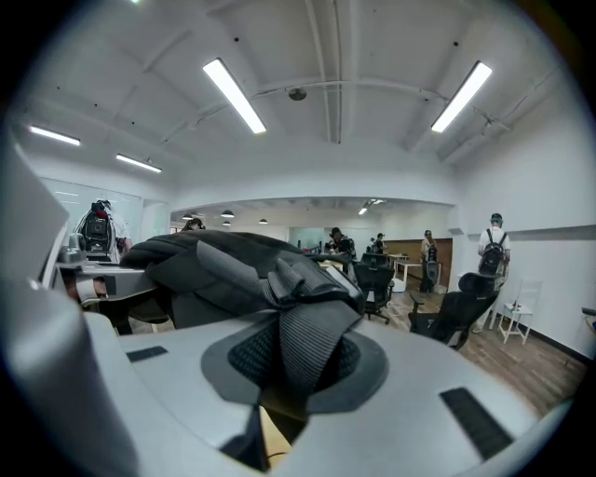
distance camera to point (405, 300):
257 centimeters
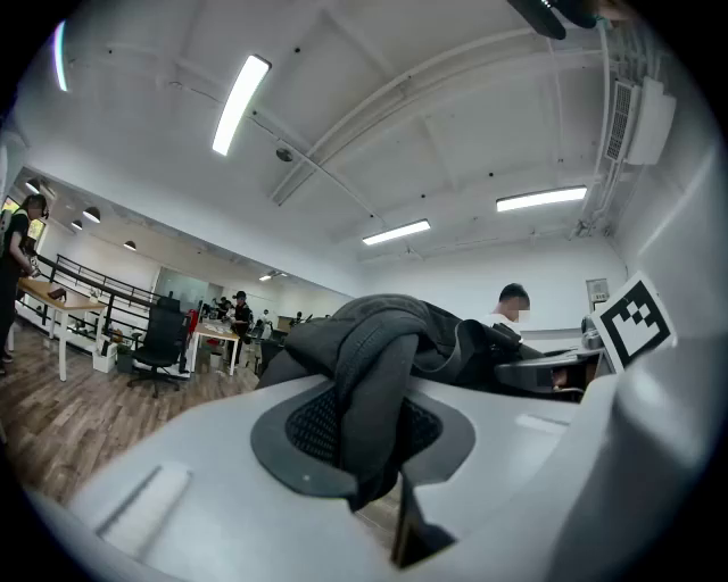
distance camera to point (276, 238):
308 centimeters
